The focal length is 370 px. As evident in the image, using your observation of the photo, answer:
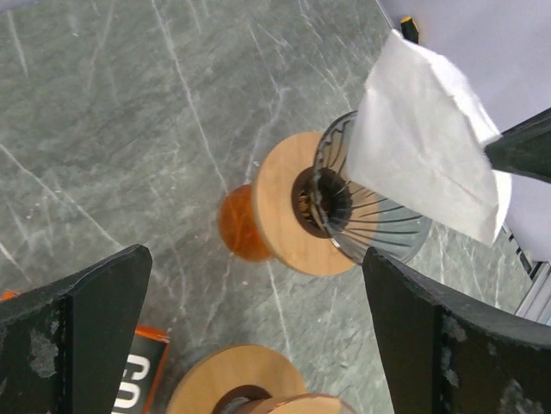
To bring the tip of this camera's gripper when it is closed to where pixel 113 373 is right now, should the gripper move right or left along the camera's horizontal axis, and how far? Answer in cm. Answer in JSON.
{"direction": "left", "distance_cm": 4.3}

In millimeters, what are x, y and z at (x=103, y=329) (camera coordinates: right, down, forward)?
(-51, 36, 108)

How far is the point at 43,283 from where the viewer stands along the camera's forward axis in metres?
0.328

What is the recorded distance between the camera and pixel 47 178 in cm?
34.2

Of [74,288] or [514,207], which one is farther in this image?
[514,207]

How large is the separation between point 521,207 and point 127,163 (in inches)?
26.19

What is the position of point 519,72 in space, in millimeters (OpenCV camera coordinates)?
(364, -201, 555)

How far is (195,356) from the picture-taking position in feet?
1.240

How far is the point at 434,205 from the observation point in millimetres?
220

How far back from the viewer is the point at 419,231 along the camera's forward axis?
0.268m

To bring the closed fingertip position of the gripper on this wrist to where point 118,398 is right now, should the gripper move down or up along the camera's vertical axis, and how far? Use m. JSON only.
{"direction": "down", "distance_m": 0.135}

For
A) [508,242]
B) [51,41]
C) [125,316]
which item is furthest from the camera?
[508,242]

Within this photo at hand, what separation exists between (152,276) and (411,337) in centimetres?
31.8

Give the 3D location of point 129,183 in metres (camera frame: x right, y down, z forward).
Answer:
(-0.149, -0.024, 0.376)

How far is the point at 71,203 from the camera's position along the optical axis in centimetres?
34.8

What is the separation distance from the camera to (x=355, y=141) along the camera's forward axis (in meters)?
0.231

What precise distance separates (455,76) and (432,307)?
0.154m

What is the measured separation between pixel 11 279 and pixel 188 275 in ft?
0.512

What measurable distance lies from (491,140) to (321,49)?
14.78 inches

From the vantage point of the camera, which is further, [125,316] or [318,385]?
[318,385]

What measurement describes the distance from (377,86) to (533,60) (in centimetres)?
47.5

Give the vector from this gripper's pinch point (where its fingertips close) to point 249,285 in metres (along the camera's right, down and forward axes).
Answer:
(-0.021, 0.070, 0.269)

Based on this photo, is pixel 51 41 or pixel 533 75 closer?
pixel 51 41

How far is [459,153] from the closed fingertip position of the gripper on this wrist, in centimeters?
13.1

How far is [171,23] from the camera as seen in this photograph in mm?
424

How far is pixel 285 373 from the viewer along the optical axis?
1.005 ft

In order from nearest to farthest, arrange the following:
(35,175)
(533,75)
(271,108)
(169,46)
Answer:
(35,175)
(169,46)
(271,108)
(533,75)
